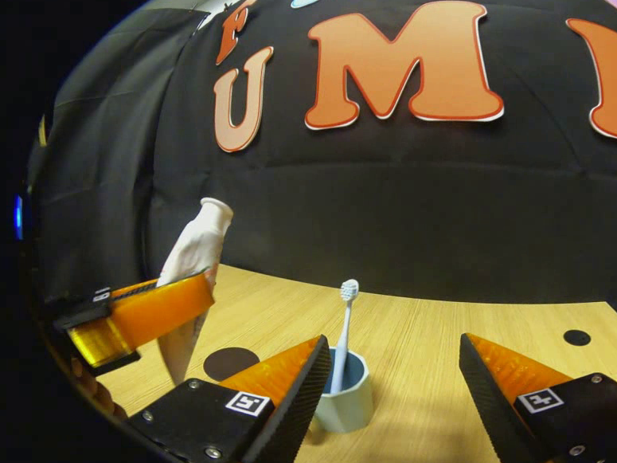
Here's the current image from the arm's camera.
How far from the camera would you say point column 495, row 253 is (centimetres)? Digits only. 34.5
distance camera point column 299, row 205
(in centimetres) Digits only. 55.9
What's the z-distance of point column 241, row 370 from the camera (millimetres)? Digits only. 317
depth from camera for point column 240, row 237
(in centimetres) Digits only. 72.9
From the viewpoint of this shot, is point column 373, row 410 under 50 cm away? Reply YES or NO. YES.
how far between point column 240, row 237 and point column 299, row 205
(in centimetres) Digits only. 26.0
